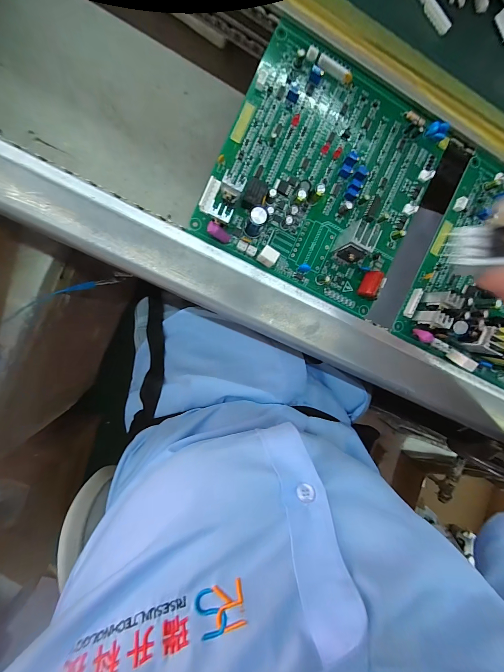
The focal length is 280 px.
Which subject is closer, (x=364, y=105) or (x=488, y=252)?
(x=488, y=252)

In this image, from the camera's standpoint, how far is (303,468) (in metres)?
0.191

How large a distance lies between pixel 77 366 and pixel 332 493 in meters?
0.751

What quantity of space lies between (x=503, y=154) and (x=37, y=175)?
401 mm

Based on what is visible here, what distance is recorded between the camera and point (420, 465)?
20.11 inches

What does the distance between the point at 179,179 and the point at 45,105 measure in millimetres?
152

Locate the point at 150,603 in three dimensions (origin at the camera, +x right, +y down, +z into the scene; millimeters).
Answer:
(-48, 127, 134)

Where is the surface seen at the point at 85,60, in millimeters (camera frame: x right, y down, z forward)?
(-177, -294, 303)

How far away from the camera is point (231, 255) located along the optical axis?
23.8 centimetres

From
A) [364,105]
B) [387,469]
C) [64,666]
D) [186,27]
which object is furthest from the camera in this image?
[387,469]

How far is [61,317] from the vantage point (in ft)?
1.765

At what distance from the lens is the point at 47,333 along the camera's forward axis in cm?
51.5

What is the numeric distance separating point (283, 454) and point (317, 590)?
72 mm

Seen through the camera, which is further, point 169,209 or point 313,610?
point 169,209

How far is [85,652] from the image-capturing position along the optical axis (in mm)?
127

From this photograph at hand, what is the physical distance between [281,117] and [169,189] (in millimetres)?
149

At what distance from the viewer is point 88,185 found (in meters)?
0.218

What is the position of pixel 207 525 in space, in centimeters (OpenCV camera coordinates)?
(-2.4, 10.5, 15.7)

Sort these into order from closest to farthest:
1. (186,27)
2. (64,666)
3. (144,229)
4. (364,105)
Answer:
(64,666), (144,229), (364,105), (186,27)

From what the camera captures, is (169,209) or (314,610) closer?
(314,610)

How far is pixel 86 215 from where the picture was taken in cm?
21.0

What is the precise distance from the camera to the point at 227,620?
0.429 ft
